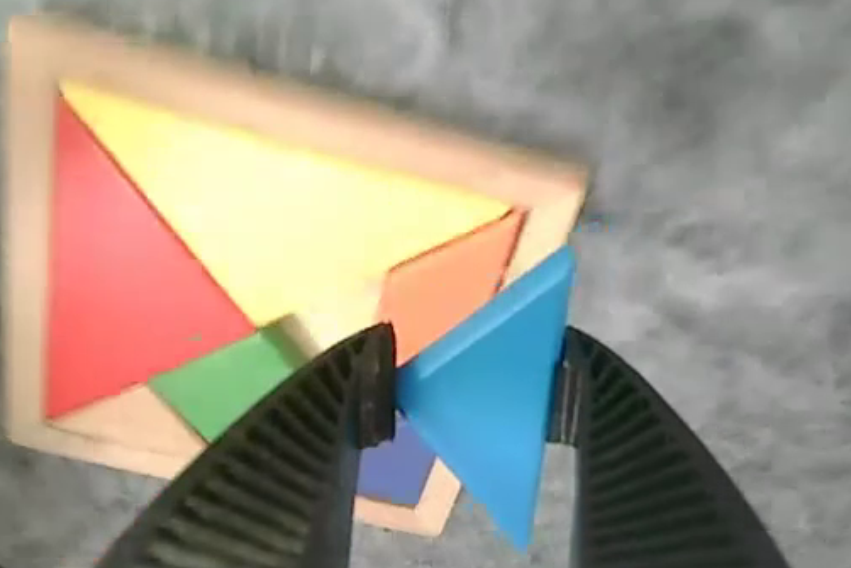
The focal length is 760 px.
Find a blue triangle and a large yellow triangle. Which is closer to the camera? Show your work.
Blue triangle: at (475, 394), depth ≈ 12.2 cm
Large yellow triangle: at (290, 228), depth ≈ 17.9 cm
Compare the depths: 12.2 < 17.9
Answer: blue triangle
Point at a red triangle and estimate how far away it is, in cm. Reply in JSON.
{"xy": [139, 309], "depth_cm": 18.9}
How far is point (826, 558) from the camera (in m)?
0.235
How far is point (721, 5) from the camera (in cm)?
15.7
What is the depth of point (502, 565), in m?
0.240
